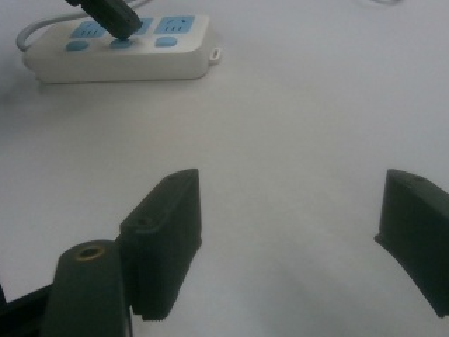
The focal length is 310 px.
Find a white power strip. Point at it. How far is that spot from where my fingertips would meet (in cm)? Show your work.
Where the fingertips would meet: pixel (288, 186), depth: about 11.2 cm
White power strip: pixel (171, 52), depth: about 25.6 cm
Ahead = object depth - fingertip depth = 25.6 - 11.2 = 14.4 cm
Right of the fingertips: about -8.7 cm
Down from the fingertips: about -10.4 cm
Straight-line distance = sqrt(ahead^2 + right^2 + down^2) = sqrt(14.4^2 + (-8.7)^2 + (-10.4)^2) = 19.8 cm
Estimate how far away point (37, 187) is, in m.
0.208
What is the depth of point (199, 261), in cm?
16.9
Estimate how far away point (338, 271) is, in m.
0.161
